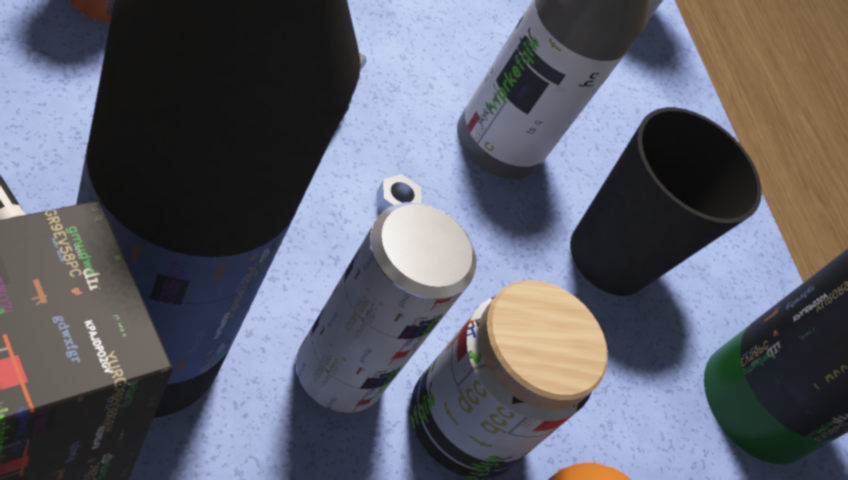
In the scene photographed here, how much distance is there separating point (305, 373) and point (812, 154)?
2.078 m

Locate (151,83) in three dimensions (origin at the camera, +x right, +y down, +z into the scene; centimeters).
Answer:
(-8.8, -5.1, 32.3)

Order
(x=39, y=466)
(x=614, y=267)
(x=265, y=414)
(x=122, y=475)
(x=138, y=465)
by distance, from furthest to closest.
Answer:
1. (x=614, y=267)
2. (x=265, y=414)
3. (x=138, y=465)
4. (x=122, y=475)
5. (x=39, y=466)

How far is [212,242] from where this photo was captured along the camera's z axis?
38.0cm

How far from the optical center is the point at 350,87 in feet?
1.156

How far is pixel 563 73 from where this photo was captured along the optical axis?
2.019 ft

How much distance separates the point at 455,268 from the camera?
1.506ft

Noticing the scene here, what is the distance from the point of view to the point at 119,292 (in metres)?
0.325

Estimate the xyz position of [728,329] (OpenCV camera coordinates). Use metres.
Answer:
(0.213, 0.063, 0.698)

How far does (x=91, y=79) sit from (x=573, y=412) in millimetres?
352

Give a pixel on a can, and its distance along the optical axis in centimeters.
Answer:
(385, 305), 46.0 centimeters

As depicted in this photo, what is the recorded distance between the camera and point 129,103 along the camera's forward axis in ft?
1.101

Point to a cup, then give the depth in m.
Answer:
(652, 220), 0.602 m

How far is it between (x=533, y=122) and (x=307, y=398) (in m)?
0.237

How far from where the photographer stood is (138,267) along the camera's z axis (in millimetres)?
396

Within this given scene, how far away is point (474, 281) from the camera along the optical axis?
63.5 centimetres

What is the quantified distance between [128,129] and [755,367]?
42.5 centimetres

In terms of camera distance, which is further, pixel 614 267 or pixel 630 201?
pixel 614 267
